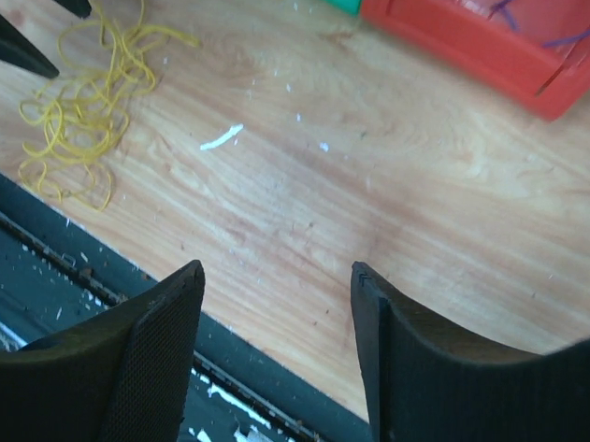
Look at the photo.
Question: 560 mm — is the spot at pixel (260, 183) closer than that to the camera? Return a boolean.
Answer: true

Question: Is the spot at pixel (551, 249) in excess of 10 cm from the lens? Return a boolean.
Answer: true

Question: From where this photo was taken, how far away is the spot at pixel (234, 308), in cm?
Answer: about 27.1 cm

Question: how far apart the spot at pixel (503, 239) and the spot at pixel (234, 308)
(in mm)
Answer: about 174 mm

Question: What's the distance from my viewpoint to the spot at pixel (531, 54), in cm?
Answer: about 19.0 cm

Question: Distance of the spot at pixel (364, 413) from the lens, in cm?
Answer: about 25.1 cm

